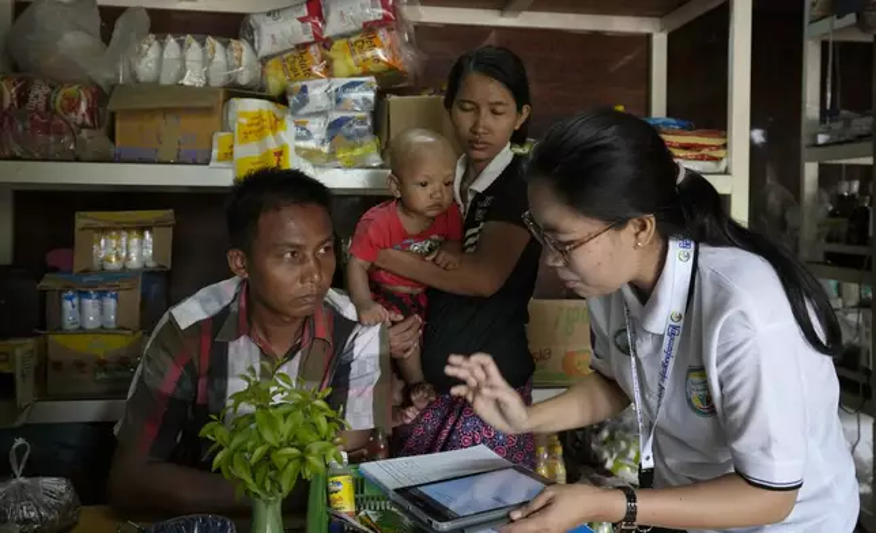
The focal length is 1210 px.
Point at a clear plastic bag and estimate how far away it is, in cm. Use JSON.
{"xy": [195, 61], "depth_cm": 285.6}
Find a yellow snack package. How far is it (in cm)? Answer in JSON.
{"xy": [260, 135], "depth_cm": 278.1}
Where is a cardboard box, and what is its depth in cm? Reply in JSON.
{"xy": [169, 121], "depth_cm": 280.7}
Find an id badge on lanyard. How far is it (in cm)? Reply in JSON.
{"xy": [667, 348], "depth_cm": 202.0}
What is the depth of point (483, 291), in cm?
250.1
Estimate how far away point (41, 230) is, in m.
3.204
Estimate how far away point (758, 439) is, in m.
1.861
